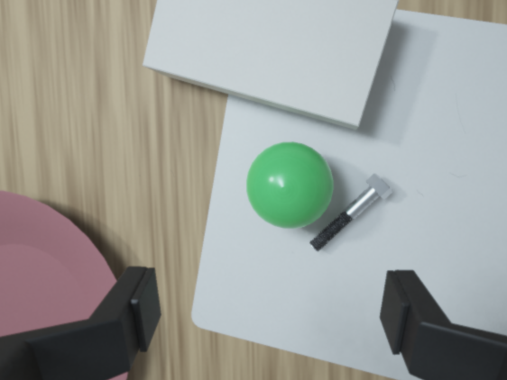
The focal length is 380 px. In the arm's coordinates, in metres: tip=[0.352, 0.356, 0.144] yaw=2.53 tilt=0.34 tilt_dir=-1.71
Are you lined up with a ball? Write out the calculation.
Ball: at (290, 185)
Going straight down, the gripper lands at: (304, 221)
Error right in the image: about -0.007 m
Error up in the image: about 0.023 m
Image right, in the arm's axes = (cos(yaw), sin(yaw)) = (cos(2.53), sin(2.53)) = (-0.819, 0.574)
Image up, in the arm's axes = (-sin(yaw), cos(yaw)) = (-0.574, -0.819)
Move = error right * image right + error up * image up = -0.007 * (-0.819, 0.574) + 0.023 * (-0.574, -0.819) = (-0.007, -0.023) m
New position = tip + move = (0.352, 0.356) + (-0.007, -0.023) = (0.345, 0.333) m
Distance to move = sqrt((-0.007)^2 + (-0.023)^2) = 0.024 m
Lined up (within 0.02 m)? 0.024 >= 0.02, so no
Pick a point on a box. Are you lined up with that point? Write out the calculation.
Box: at (274, 43)
Going straight down, the gripper lands at: (304, 221)
Error right in the image: about -0.022 m
Error up in the image: about 0.108 m
Image right, in the arm's axes = (cos(yaw), sin(yaw)) = (cos(2.53), sin(2.53)) = (-0.819, 0.574)
Image up, in the arm's axes = (-sin(yaw), cos(yaw)) = (-0.574, -0.819)
Move = error right * image right + error up * image up = -0.022 * (-0.819, 0.574) + 0.108 * (-0.574, -0.819) = (-0.044, -0.101) m
New position = tip + move = (0.352, 0.356) + (-0.044, -0.101) = (0.308, 0.255) m
Distance to move = sqrt((-0.044)^2 + (-0.101)^2) = 0.110 m
Lined up (within 0.02 m)? 0.110 >= 0.02, so no
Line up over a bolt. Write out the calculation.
Bolt: at (353, 211)
Going straight down, the gripper lands at: (304, 221)
Error right in the image: about 0.031 m
Error up in the image: about 0.002 m
Image right, in the arm's axes = (cos(yaw), sin(yaw)) = (cos(2.53), sin(2.53)) = (-0.819, 0.574)
Image up, in the arm's axes = (-sin(yaw), cos(yaw)) = (-0.574, -0.819)
Move = error right * image right + error up * image up = 0.031 * (-0.819, 0.574) + 0.002 * (-0.574, -0.819) = (-0.027, 0.016) m
New position = tip + move = (0.352, 0.356) + (-0.027, 0.016) = (0.325, 0.372) m
Distance to move = sqrt((-0.027)^2 + 0.016^2) = 0.031 m
Lined up before moving (within 0.02 m)? 0.031 >= 0.02, so no
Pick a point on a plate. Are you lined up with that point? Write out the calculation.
Plate: at (43, 282)
Going straight down, the gripper lands at: (304, 221)
Error right in the image: about -0.216 m
Error up in the image: about -0.068 m
Image right, in the arm's axes = (cos(yaw), sin(yaw)) = (cos(2.53), sin(2.53)) = (-0.819, 0.574)
Image up, in the arm's axes = (-sin(yaw), cos(yaw)) = (-0.574, -0.819)
Move = error right * image right + error up * image up = -0.216 * (-0.819, 0.574) + (-0.068) * (-0.574, -0.819) = (0.216, -0.068) m
New position = tip + move = (0.352, 0.356) + (0.216, -0.068) = (0.568, 0.288) m
Distance to move = sqrt(0.216^2 + (-0.068)^2) = 0.226 m
Lined up (within 0.02 m)? 0.226 >= 0.02, so no
